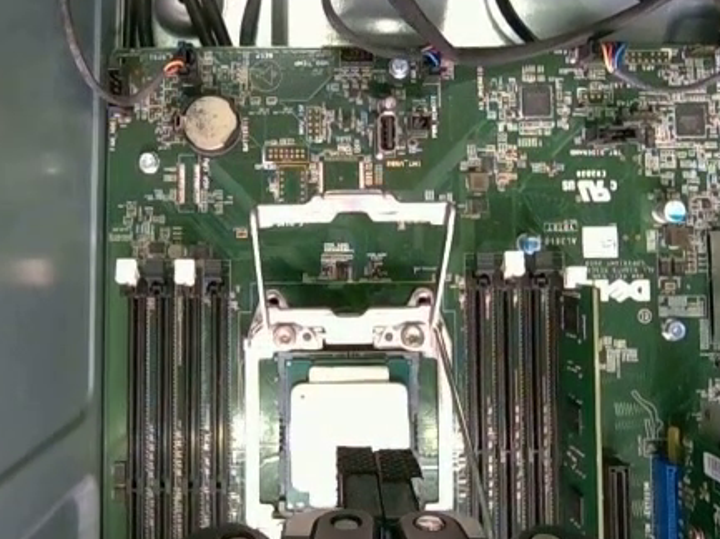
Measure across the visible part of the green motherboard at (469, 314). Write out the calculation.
Physical size: about 22.7 cm
Edge pixels: (105, 313), (713, 315)
Apparent size = sqrt((713 - 105)^2 + (315 - 313)^2) = 608 px
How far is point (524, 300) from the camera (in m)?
0.240
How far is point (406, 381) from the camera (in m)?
0.237
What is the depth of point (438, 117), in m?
0.249
